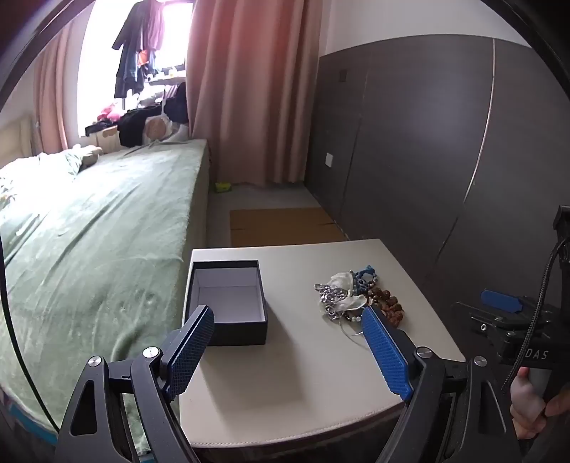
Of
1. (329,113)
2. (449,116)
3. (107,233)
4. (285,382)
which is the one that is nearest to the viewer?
(285,382)

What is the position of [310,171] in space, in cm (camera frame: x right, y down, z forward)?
(19.2, -60.8, 168.6)

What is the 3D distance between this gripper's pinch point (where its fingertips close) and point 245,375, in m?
0.171

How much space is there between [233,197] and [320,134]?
792 millimetres

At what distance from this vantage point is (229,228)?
1245 mm

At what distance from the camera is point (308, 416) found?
7.83 inches

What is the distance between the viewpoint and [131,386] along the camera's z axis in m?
0.049

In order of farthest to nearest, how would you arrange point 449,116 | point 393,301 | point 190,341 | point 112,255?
point 449,116 > point 112,255 > point 393,301 > point 190,341

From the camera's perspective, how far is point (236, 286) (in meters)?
0.351

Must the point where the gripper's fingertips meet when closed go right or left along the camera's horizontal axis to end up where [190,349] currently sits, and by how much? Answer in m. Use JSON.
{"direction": "left", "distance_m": 0.040}

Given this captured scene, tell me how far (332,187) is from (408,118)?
0.739 metres

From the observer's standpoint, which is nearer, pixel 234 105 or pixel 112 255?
pixel 112 255

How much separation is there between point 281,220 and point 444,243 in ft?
3.161

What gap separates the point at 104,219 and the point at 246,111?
1241 mm

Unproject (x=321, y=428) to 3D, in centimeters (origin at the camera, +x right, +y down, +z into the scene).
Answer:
(4.0, 20.6, 18.5)

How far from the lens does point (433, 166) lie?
61.7 cm

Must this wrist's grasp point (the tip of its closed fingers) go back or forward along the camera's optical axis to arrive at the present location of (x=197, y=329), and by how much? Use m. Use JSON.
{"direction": "back", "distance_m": 0.042}

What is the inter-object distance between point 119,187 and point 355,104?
122.0cm

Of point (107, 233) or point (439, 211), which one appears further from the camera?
point (439, 211)

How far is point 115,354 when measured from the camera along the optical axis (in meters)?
0.208

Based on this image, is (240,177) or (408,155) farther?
(240,177)

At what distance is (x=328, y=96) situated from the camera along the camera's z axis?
4.005 feet

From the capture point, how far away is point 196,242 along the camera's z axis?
0.625 m

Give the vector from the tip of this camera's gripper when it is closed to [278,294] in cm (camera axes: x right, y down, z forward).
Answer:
(-1.2, 4.2, 22.2)

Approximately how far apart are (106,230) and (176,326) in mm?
375

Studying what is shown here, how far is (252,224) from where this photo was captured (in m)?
1.307

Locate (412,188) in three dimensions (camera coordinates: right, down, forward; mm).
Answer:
(492, -232, 734)
